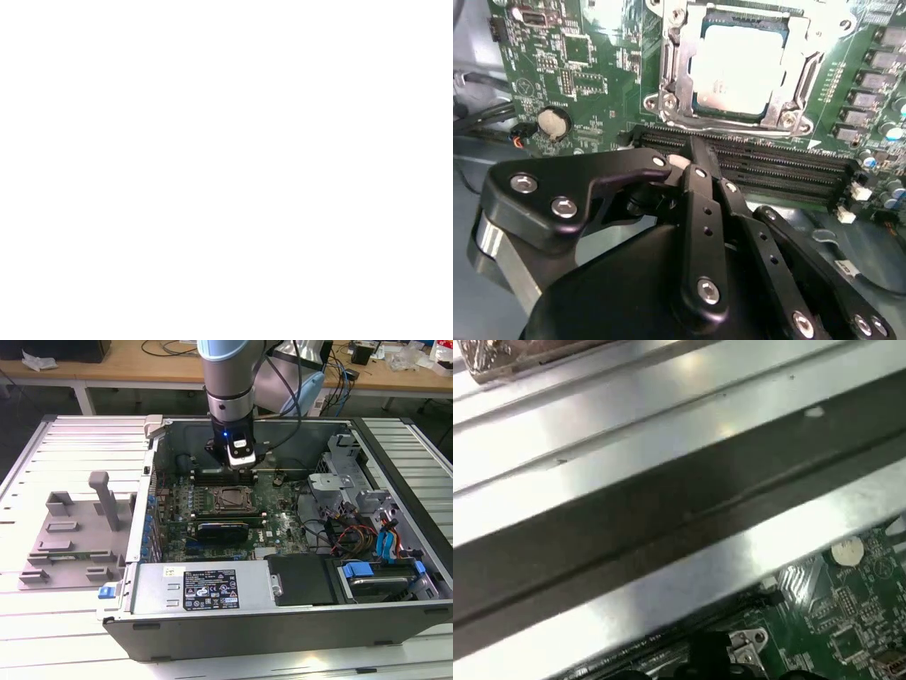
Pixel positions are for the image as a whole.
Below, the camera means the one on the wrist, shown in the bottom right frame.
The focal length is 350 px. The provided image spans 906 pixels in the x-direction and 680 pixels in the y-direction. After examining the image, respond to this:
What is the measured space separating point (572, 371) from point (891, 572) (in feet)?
0.777

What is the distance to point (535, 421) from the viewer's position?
22.3 cm

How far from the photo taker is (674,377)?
0.766 ft

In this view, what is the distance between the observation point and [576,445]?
0.727 feet

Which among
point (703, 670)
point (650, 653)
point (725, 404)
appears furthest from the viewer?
point (725, 404)

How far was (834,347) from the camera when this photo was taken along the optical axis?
24.1 cm

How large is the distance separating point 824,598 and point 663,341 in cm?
19.5

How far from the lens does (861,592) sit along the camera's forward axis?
0.201 metres

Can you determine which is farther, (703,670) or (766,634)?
(766,634)

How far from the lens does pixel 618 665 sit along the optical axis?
0.183 m

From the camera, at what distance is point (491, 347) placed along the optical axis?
0.218 m

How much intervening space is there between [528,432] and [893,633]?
0.252 metres

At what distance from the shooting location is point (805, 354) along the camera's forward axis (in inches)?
9.38

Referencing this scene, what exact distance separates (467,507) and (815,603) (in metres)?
0.206

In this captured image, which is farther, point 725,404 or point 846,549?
point 725,404

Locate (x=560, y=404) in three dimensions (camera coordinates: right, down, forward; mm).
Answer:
(-77, -68, 227)

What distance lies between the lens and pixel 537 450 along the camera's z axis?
0.717ft

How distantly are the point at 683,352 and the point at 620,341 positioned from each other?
43mm

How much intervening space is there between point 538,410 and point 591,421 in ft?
0.114

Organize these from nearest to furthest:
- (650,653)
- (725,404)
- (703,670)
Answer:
(703,670) < (650,653) < (725,404)

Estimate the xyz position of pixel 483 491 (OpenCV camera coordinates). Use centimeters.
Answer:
(-11.4, -1.1, 20.4)

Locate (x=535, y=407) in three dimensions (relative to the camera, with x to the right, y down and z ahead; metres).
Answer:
(-0.092, -0.066, 0.226)

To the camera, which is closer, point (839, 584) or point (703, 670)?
point (703, 670)
